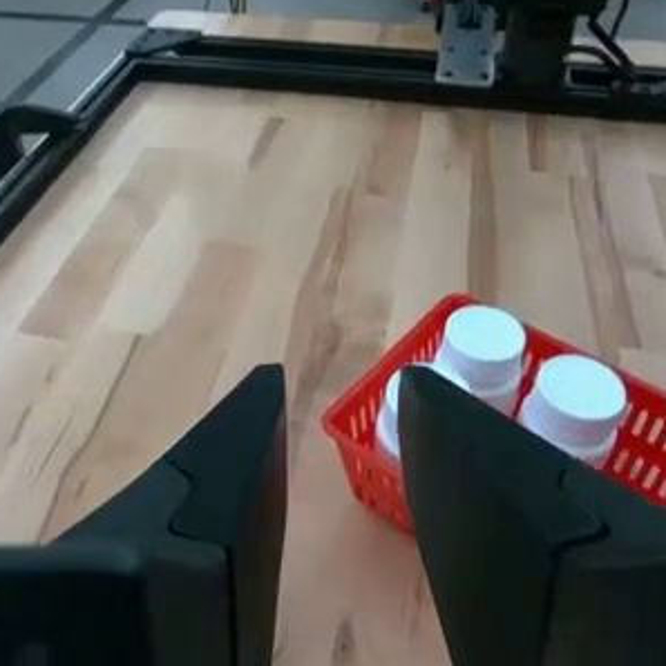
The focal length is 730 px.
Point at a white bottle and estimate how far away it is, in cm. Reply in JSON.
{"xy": [573, 410], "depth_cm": 29.1}
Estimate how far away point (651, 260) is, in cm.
47.4
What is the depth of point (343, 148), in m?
0.592
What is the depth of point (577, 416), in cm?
28.9
